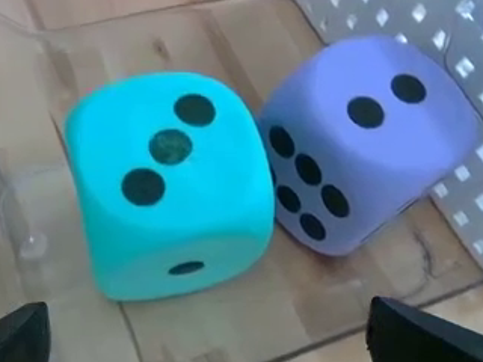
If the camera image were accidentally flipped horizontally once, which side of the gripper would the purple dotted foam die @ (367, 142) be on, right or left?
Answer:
left
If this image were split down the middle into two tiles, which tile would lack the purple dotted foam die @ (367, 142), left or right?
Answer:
left
